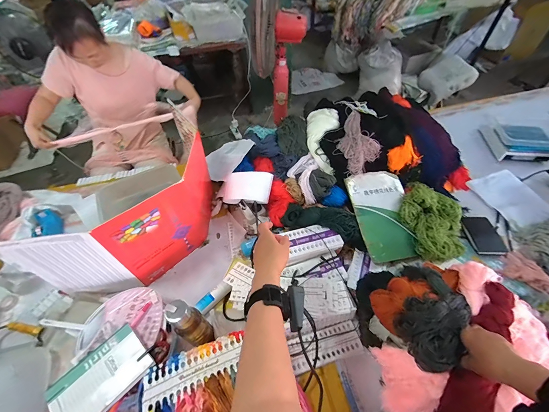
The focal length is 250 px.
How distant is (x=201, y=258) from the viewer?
2.855 feet

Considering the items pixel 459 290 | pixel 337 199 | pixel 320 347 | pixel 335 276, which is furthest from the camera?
pixel 337 199

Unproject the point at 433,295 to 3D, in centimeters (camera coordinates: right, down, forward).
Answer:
(34.4, 19.3, 54.5)

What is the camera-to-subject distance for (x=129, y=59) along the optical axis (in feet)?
3.866

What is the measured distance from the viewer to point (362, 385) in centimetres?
62.5

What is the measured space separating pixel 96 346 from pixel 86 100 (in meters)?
1.090

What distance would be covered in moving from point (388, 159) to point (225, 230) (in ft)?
2.186

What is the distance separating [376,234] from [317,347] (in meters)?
0.388

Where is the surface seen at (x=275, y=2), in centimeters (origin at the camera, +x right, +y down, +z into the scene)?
(0.3, -93.6, 116.4)

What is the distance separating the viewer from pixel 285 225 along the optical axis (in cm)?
84.8

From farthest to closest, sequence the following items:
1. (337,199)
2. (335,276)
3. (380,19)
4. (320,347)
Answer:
(380,19), (337,199), (335,276), (320,347)

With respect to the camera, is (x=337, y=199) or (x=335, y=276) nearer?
(x=335, y=276)

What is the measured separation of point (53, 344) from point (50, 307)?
145mm

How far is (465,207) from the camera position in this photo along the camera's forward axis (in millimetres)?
976

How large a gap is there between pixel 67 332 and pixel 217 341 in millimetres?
434

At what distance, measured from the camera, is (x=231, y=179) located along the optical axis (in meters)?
0.907

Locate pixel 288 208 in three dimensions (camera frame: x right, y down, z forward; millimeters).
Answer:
(46, 7, 842)

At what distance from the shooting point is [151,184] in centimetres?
97.4

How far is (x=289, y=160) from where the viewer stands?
0.955 metres

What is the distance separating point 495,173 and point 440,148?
0.309 meters

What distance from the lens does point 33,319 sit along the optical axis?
742 mm

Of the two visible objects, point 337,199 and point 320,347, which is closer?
point 320,347

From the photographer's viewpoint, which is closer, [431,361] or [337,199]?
[431,361]
